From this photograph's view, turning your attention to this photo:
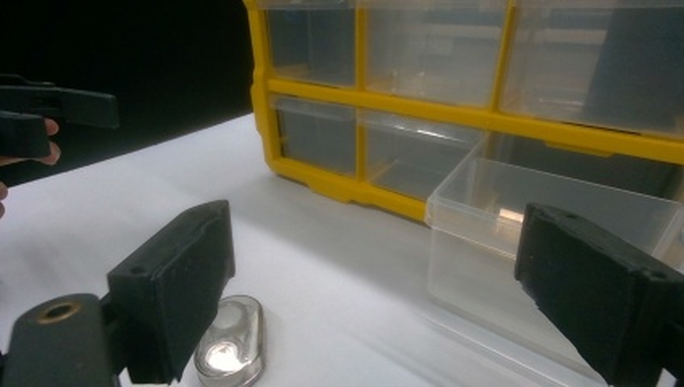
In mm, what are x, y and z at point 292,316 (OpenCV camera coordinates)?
(-35, 89, 252)

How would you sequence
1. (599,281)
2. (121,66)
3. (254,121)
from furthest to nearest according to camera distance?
1. (254,121)
2. (121,66)
3. (599,281)

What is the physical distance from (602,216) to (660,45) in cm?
9.9

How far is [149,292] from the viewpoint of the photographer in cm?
5.2

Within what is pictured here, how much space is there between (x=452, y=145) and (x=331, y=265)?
0.144 m

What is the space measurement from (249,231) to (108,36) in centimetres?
36.1

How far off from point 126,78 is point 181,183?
0.658ft

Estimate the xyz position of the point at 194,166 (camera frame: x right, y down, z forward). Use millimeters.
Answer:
(-199, -36, 473)

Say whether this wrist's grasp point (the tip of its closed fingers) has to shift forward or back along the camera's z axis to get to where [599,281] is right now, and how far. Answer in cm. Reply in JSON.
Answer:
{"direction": "back", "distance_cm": 4.4}

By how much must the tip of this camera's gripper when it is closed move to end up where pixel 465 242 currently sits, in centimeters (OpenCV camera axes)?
(6.1, 2.1, 8.5)

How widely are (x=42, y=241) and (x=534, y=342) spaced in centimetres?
42.5

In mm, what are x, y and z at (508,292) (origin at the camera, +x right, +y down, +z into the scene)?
(92, 55, 191)

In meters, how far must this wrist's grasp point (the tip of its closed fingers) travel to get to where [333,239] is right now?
0.221

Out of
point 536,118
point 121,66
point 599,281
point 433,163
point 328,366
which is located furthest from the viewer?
point 121,66

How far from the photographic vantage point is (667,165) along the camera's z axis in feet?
0.700

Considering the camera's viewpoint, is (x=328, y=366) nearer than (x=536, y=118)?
Yes

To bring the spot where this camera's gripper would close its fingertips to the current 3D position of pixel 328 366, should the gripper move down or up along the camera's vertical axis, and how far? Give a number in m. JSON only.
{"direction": "down", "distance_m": 0.101}

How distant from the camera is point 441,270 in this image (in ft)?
0.719

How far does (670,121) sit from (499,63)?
104 mm

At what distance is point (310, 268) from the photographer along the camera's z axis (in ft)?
0.970

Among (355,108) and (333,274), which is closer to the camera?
(333,274)

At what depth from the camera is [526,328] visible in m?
0.196

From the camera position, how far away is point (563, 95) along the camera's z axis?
0.232 m

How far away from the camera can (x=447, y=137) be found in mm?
282

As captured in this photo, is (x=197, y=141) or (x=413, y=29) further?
(x=197, y=141)

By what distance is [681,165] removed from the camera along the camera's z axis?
20.7cm

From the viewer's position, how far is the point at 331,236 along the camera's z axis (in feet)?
1.099
